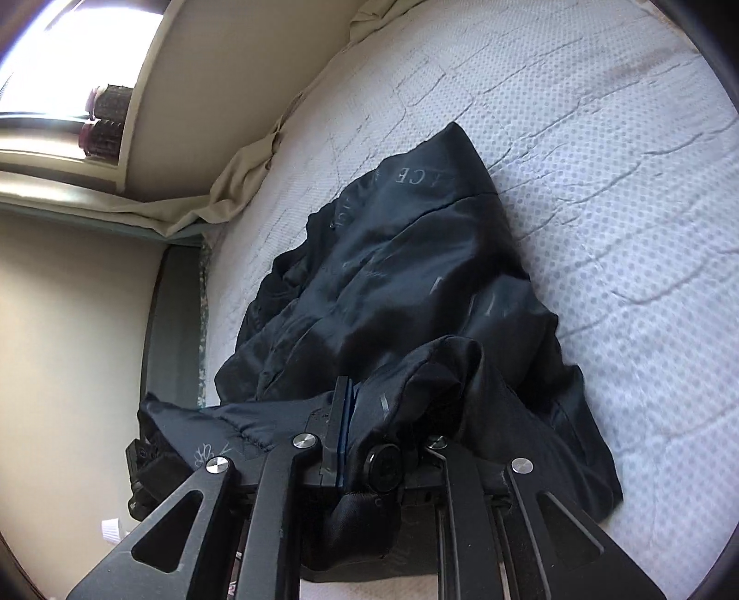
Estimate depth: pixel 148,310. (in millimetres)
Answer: Roughly 891 mm.
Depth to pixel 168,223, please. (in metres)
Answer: Roughly 0.811 m from the viewpoint.
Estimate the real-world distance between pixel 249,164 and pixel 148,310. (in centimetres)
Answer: The distance is about 69.8 cm.
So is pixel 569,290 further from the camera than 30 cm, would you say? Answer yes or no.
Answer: no
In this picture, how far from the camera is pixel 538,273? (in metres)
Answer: It's roughly 0.148 m from the lens.
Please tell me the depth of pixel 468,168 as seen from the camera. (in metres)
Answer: Estimated at 0.153 m.
